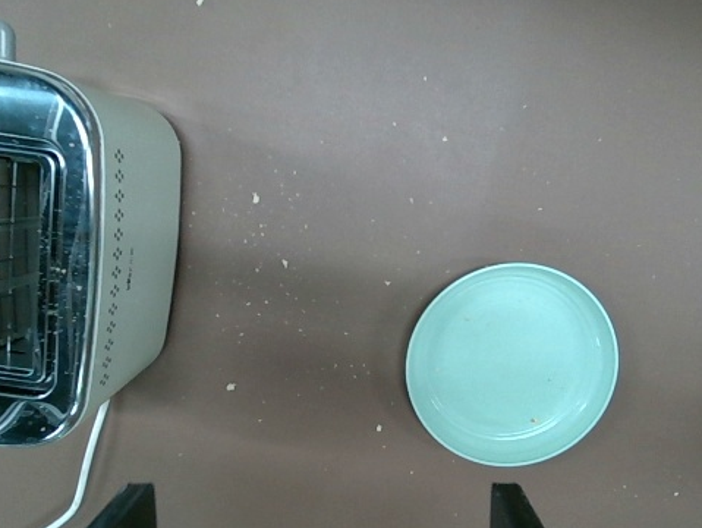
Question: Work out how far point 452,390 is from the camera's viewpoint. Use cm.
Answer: From the viewpoint of this photo, point 452,390 is 55 centimetres away.

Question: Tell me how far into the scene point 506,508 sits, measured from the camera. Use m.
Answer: Point 506,508 appears at a camera distance of 0.13 metres.

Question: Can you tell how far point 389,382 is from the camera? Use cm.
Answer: The range from the camera to point 389,382 is 55 centimetres.

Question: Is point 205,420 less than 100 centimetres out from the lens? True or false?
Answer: True

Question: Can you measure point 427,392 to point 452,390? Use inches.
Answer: Point 427,392 and point 452,390 are 1 inch apart.

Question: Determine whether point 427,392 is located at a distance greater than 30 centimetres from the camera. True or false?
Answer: True

